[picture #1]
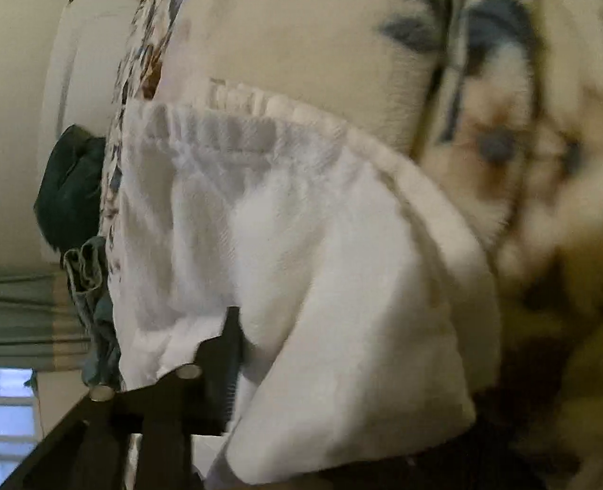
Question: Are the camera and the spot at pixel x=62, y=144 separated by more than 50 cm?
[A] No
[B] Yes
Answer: [B] Yes

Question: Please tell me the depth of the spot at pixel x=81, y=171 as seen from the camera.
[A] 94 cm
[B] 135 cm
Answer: [A] 94 cm

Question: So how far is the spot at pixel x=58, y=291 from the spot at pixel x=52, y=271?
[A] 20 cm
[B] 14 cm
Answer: [A] 20 cm

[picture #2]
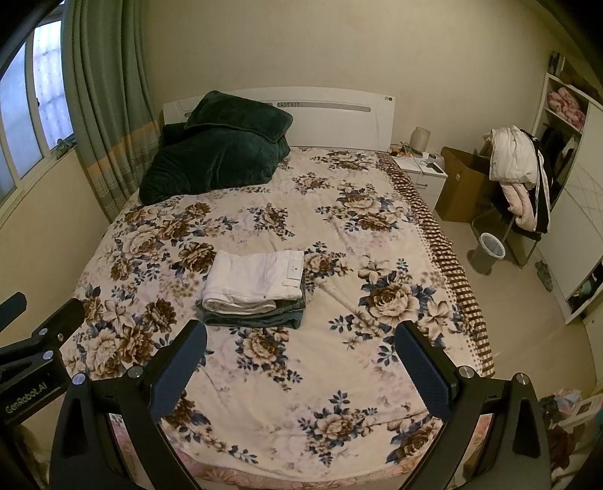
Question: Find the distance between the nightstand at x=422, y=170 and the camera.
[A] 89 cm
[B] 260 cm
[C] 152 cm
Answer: [C] 152 cm

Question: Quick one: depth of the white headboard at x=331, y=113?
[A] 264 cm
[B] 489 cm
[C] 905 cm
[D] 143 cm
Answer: [D] 143 cm

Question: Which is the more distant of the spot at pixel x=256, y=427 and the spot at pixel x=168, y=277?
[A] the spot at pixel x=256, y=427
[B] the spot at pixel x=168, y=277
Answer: [B] the spot at pixel x=168, y=277

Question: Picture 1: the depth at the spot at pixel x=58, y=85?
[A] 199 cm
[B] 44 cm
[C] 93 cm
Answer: [C] 93 cm

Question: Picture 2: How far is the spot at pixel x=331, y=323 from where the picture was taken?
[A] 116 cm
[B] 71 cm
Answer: [B] 71 cm

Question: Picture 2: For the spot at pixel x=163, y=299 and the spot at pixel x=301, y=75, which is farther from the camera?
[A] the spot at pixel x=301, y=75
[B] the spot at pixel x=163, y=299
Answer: [A] the spot at pixel x=301, y=75

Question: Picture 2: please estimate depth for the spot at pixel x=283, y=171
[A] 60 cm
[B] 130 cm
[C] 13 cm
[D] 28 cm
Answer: [B] 130 cm

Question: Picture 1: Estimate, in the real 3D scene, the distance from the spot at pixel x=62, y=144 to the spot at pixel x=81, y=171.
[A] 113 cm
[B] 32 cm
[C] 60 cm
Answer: [B] 32 cm

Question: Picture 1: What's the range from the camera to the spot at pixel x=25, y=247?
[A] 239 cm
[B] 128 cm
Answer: [B] 128 cm

